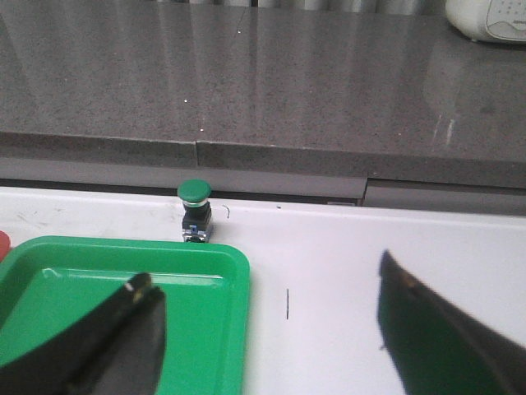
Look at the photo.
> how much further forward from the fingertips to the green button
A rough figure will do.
around 0.33 metres
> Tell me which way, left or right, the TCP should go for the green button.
left
